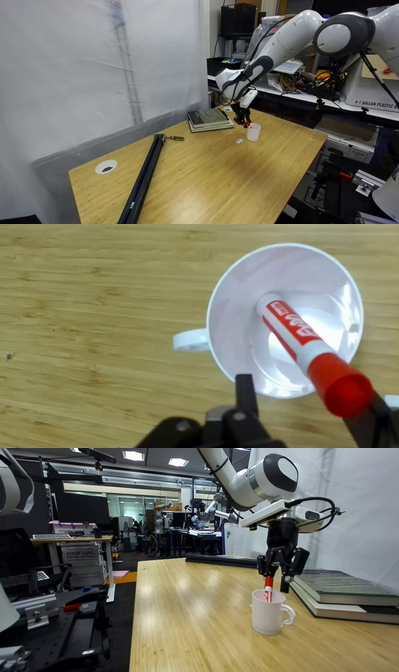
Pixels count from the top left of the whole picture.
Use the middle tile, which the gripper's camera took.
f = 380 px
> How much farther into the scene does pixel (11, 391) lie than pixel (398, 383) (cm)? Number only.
11.5
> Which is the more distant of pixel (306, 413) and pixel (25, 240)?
pixel (25, 240)
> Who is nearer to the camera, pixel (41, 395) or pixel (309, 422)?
pixel (309, 422)
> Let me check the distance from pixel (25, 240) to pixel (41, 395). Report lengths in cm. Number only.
13.8
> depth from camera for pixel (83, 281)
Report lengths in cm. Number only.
32.6
